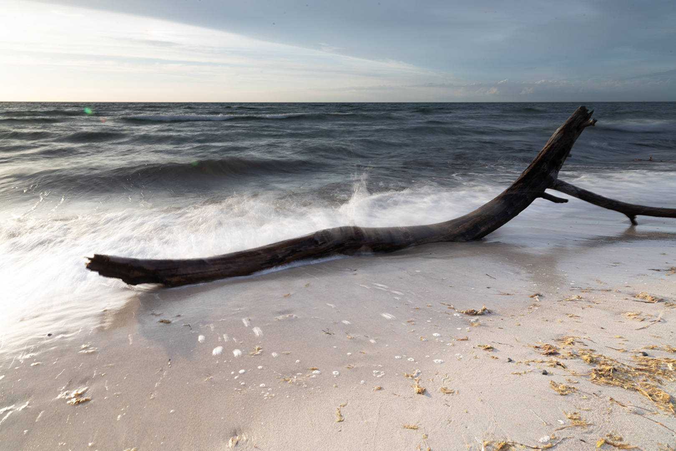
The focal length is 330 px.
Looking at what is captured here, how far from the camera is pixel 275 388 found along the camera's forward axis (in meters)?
1.53

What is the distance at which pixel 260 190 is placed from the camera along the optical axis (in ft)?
22.1

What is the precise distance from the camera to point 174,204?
5.55m

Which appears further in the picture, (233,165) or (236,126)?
(236,126)

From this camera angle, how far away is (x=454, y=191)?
260 inches

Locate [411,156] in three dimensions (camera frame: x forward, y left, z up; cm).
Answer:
(1079, -237, 223)

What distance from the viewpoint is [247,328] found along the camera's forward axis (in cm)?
204

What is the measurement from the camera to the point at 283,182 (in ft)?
24.5

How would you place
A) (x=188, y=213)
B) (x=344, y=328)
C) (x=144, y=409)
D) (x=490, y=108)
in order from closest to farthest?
(x=144, y=409)
(x=344, y=328)
(x=188, y=213)
(x=490, y=108)

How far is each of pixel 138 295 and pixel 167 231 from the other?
1620mm

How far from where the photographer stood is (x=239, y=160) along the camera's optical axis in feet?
30.0

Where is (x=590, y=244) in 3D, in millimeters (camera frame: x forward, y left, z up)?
(3592, -2706, -199)

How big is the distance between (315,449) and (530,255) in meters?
2.89

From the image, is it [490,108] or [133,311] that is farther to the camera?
[490,108]

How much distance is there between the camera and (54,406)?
1520 millimetres

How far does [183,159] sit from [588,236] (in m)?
9.09

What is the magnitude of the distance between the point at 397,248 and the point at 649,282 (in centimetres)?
199

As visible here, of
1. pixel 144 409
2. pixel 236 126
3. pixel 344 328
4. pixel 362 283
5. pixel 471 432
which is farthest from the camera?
pixel 236 126

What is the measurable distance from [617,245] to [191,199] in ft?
19.8

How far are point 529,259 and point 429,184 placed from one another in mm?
4146

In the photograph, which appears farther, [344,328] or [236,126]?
[236,126]

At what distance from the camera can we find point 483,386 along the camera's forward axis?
144 centimetres

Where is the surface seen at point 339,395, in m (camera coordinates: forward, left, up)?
(1.47, 0.00, -0.75)
